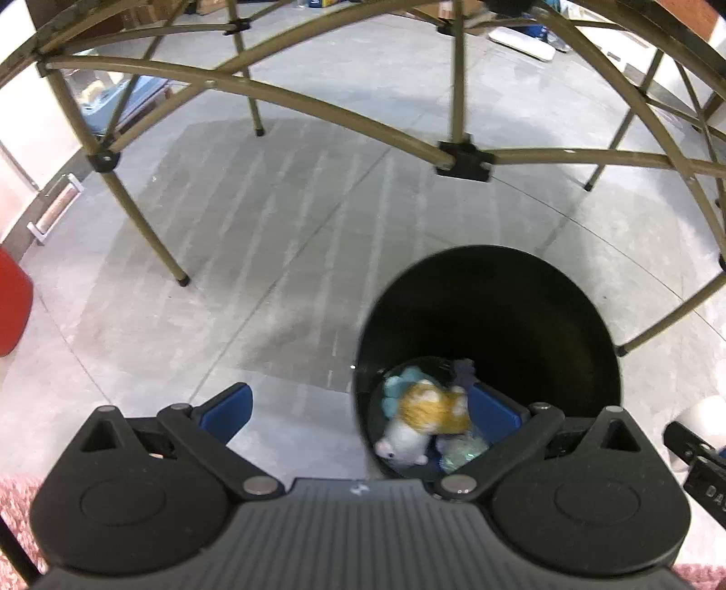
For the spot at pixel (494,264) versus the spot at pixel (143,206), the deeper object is the spot at pixel (143,206).
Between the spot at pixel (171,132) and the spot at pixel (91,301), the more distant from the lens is the spot at pixel (171,132).
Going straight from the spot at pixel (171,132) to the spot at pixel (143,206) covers 293mm.
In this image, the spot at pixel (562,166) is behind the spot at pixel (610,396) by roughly 490mm.
